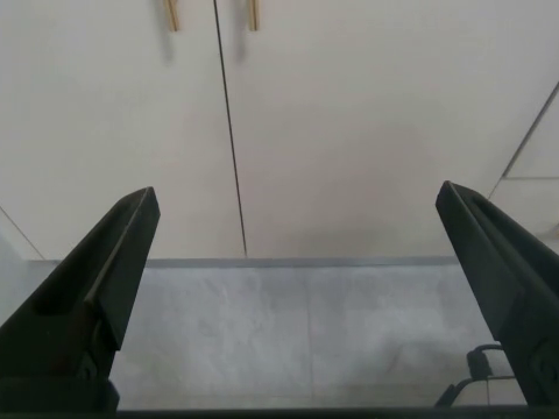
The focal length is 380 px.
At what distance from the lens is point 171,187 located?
57.0cm

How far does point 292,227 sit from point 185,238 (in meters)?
0.189

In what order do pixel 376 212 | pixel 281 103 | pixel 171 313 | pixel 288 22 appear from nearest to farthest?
pixel 288 22, pixel 281 103, pixel 376 212, pixel 171 313

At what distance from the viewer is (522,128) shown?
507mm

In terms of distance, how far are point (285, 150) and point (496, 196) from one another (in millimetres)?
347

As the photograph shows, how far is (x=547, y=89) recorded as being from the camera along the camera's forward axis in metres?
0.465

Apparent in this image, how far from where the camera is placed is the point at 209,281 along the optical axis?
0.792 m

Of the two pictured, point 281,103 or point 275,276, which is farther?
point 275,276

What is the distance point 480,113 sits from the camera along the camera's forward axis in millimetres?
487

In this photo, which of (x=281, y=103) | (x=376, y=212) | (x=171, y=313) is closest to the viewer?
(x=281, y=103)

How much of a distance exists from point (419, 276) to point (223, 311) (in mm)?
421

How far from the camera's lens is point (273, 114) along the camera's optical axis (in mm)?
477

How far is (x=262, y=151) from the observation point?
1.715ft

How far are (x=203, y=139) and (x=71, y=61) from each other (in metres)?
0.173

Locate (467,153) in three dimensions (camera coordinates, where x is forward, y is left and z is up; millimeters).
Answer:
(536, -262, 79)

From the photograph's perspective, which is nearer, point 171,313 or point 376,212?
point 376,212

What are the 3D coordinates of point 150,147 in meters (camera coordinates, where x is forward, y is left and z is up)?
(0.512, 0.177, 0.085)

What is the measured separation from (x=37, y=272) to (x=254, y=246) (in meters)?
0.441

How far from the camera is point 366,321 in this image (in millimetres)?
743

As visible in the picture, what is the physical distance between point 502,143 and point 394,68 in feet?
0.683

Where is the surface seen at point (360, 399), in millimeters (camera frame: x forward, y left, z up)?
(658, -140, -333)

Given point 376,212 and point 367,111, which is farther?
point 376,212

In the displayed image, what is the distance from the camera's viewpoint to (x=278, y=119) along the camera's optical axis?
48.4 centimetres
